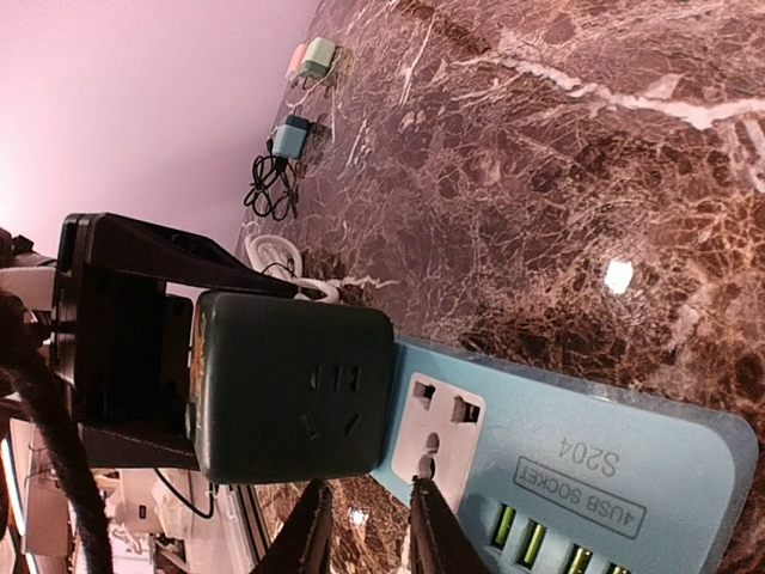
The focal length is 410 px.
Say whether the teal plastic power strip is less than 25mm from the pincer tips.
No.
